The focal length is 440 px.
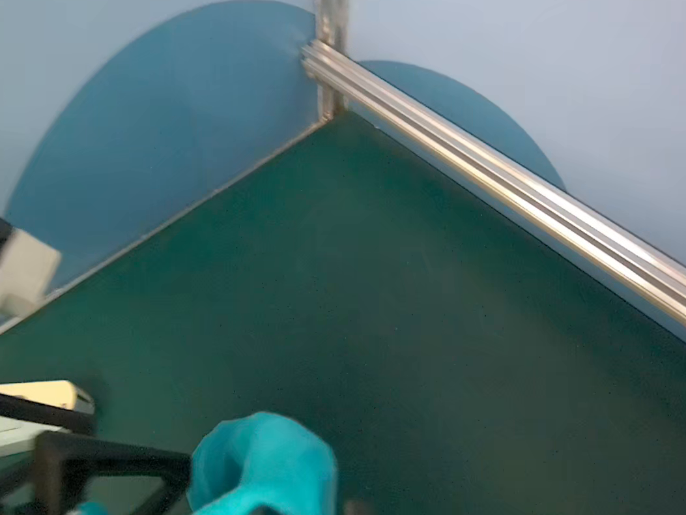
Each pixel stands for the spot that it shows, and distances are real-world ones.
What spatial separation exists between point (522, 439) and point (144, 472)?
1.244 feet

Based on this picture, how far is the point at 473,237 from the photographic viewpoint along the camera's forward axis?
57.7 cm

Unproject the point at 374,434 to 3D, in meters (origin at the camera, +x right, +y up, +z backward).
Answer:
(0.029, -0.165, -0.430)

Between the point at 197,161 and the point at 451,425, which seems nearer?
the point at 451,425

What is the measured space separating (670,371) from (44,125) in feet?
2.204

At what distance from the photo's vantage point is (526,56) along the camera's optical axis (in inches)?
18.60

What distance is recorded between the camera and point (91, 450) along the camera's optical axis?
14.8cm

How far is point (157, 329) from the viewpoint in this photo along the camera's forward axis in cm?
48.6

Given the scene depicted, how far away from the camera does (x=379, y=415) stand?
0.441 m

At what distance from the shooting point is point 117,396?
0.440 metres

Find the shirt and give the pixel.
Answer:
(260,459)

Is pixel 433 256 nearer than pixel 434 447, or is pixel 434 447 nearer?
pixel 434 447

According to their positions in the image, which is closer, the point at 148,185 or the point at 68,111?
the point at 68,111

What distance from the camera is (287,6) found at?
21.69 inches

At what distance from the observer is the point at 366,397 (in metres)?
0.452

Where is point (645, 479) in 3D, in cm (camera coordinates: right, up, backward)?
(27.1, -19.0, -41.8)

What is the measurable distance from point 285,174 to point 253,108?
0.094 m

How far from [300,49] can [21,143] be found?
35.8 cm
